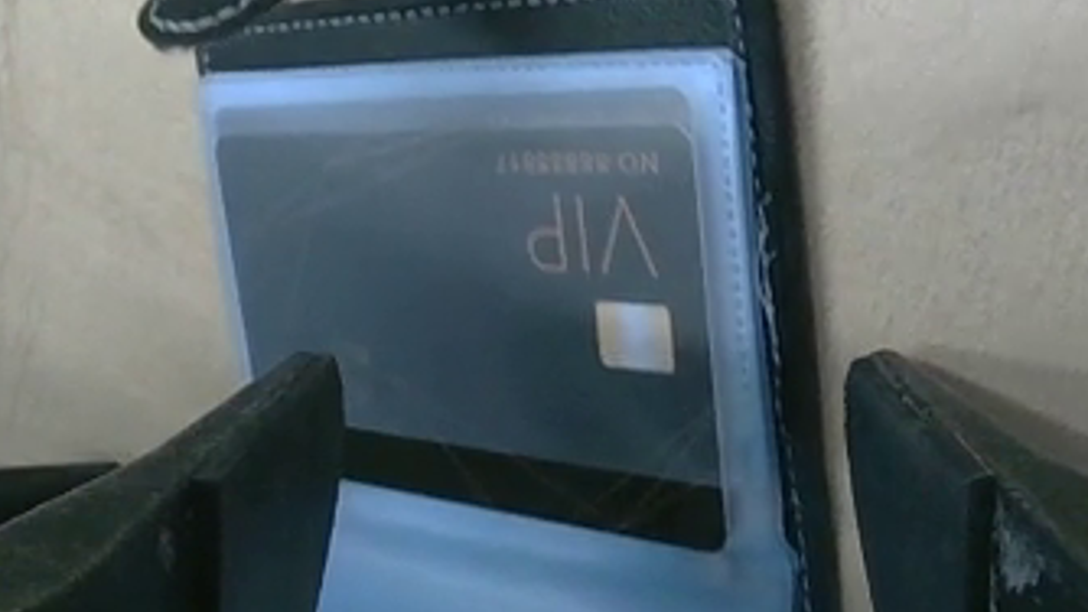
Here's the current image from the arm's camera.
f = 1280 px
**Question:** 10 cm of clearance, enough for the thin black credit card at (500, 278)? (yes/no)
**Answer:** Yes.

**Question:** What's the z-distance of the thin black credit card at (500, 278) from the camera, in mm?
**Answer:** 170 mm.

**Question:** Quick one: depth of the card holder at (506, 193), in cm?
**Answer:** 16.6 cm.

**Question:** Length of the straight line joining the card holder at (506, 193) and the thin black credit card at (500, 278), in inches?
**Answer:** 0.5 in.

